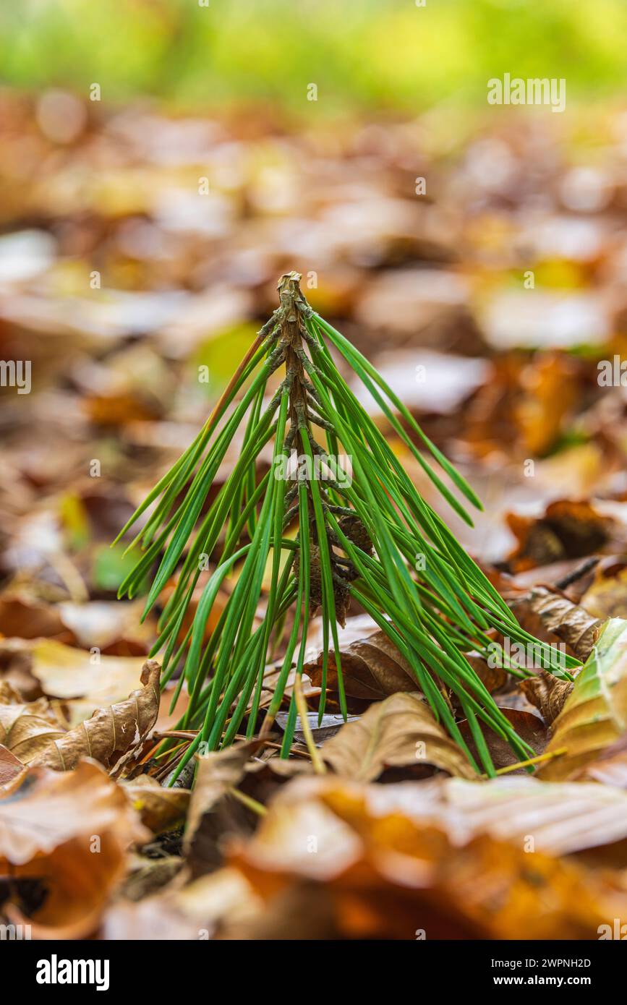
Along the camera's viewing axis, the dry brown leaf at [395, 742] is 448 mm out.
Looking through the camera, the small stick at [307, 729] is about 441 mm away.
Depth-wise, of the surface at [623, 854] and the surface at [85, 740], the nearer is the surface at [623, 854].
